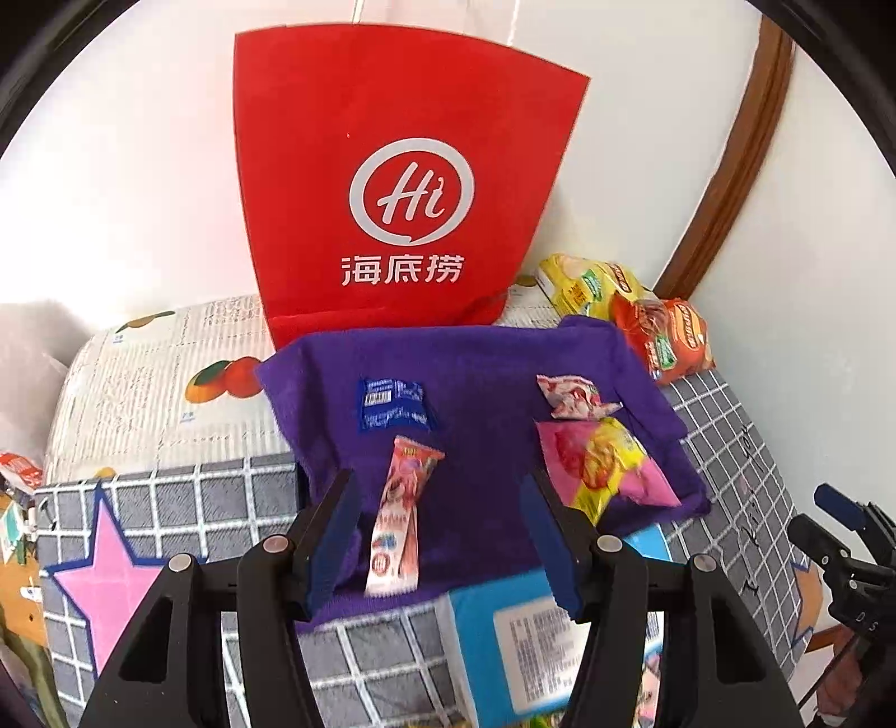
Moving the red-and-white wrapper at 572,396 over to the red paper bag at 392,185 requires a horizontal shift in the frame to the left.
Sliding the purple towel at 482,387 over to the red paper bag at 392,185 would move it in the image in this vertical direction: up.
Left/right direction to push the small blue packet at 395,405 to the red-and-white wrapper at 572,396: right.
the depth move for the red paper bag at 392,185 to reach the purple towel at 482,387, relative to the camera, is farther
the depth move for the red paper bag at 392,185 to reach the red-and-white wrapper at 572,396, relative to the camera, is farther
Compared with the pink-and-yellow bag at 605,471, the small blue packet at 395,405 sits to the left in the photo.
